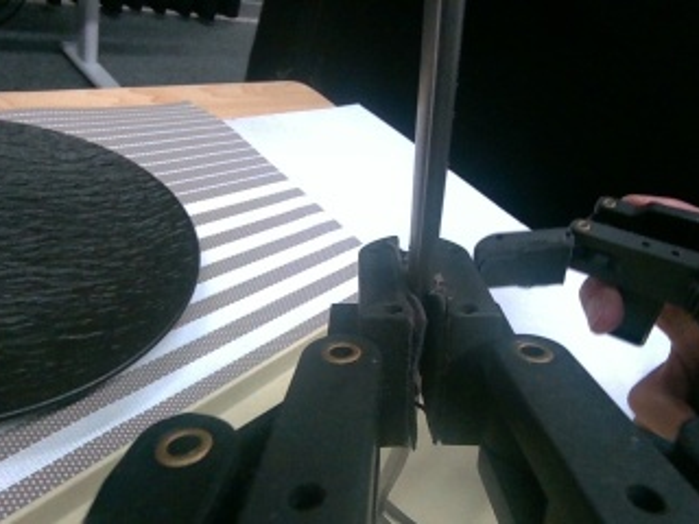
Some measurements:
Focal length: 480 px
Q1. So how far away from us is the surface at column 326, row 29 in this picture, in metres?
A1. It's roughly 1.225 m from the lens.

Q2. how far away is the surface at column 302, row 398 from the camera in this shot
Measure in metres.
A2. Maybe 0.063 m.

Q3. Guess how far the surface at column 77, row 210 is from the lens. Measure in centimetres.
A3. About 28.4 cm.

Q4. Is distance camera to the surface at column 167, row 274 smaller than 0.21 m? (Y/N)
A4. N.

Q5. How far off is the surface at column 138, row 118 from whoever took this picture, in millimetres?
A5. Estimated at 407 mm.

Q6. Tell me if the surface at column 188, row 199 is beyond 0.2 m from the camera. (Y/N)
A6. Y.

